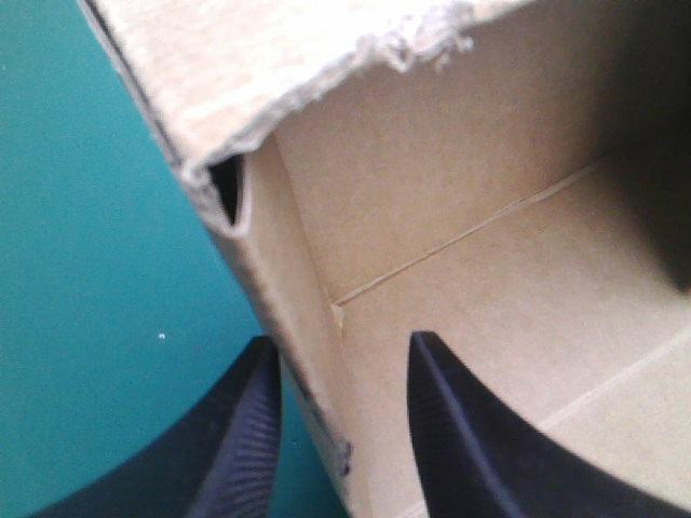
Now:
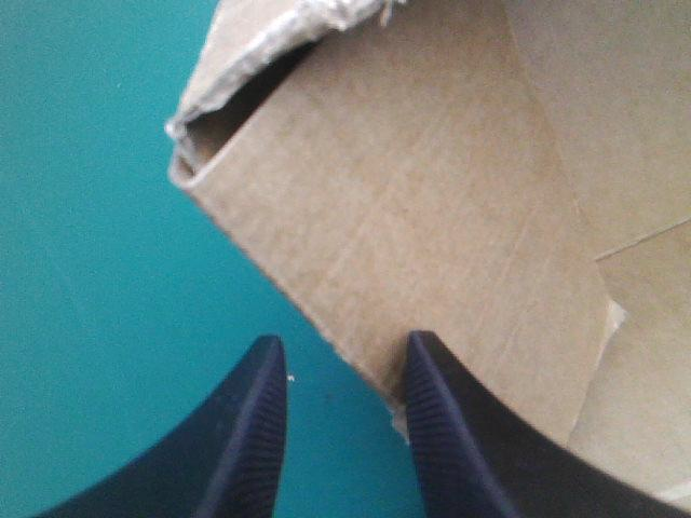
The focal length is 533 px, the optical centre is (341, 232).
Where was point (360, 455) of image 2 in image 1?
hidden
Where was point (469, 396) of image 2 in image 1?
on the gripper
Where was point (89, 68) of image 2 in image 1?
out of view
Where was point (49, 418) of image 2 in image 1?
out of view
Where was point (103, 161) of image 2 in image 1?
out of view
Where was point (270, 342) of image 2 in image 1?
on the gripper
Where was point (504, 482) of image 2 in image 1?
on the gripper
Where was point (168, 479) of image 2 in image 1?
on the gripper
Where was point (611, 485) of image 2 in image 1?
on the gripper
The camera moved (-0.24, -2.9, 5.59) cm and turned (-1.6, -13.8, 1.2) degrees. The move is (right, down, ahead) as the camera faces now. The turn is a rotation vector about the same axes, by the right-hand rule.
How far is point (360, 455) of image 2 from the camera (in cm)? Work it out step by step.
In image 1: hidden, so can't triangulate
Estimated depth: about 27.2 cm
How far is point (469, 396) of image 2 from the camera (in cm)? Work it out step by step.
In image 1: it moves with the camera, so can't triangulate
Estimated depth: about 8.8 cm
